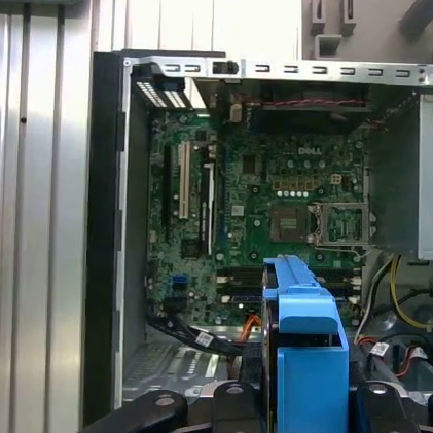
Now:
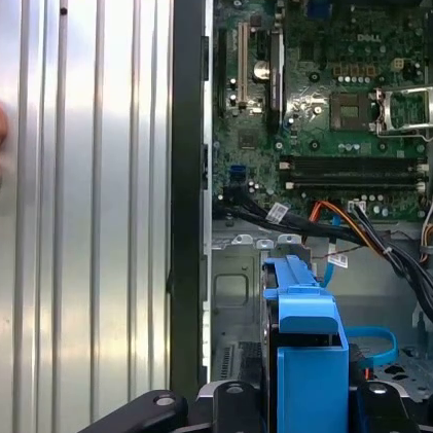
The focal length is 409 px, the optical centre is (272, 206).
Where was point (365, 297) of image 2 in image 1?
hidden
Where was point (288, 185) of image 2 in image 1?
[224, 299]
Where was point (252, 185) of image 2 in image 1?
[192, 296]
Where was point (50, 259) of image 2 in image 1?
[7, 355]
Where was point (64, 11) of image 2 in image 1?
[23, 120]
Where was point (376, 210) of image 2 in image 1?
hidden
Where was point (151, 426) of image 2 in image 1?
on the gripper
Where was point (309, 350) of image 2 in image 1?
on the gripper
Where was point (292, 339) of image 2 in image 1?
on the gripper
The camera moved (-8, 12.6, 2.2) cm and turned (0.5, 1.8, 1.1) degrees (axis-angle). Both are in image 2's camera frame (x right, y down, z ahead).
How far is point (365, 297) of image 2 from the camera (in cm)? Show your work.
In image 1: hidden, so can't triangulate
Depth: about 45.7 cm
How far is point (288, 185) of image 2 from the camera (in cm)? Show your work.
In image 1: (224, 299)
Lens distortion: small
Without the rotation = (224, 299) rotated by (-0.5, -1.8, -1.1) degrees = (213, 304)
Disparity in y = 304 - 185 = 119 px
Pixels from centre = 304 - 206 = 98 px
Depth = (focal length * move down - pixels from centre * move ahead) / disparity = (409 * 12.6 - 98 * 2.2) / 119 = (5153.4 - 215.6) / 119 = 4937.8 / 119 = 41.5 cm
